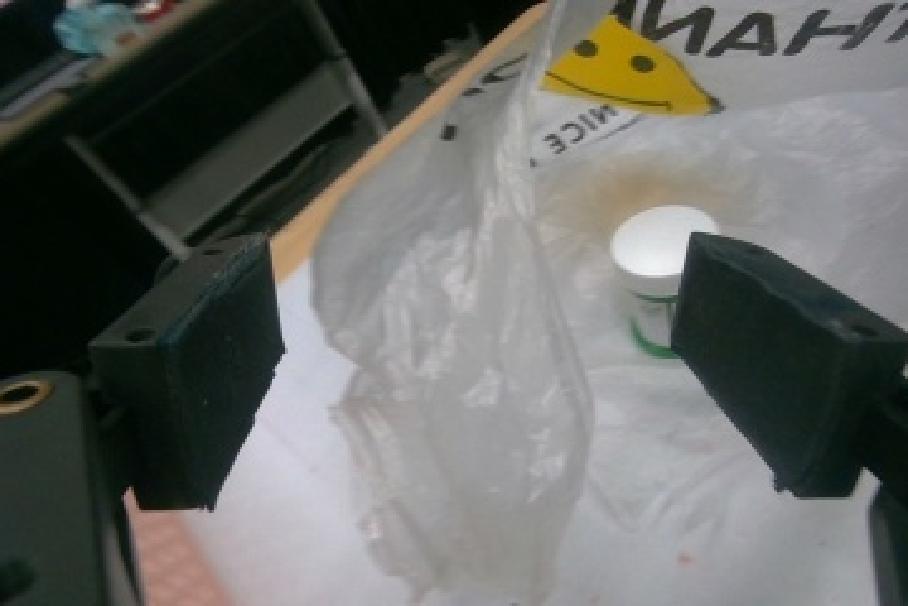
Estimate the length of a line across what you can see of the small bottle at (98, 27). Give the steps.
True size ≈ 17.8 cm
Endpoints: (54, 27), (139, 27)
Size in pixels = 139 - 54 = 85 px
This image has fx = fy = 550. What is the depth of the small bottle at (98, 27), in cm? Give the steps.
Depth = focal length * true size / size in pixels = 550 * 17.8 / 85 = 115.2 cm
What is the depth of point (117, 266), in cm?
152.4
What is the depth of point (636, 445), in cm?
21.9
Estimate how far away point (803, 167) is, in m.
0.281
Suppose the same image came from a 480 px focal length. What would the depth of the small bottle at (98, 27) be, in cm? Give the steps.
Depth = focal length * true size / size in pixels = 480 * 17.8 / 85 = 100.5 cm
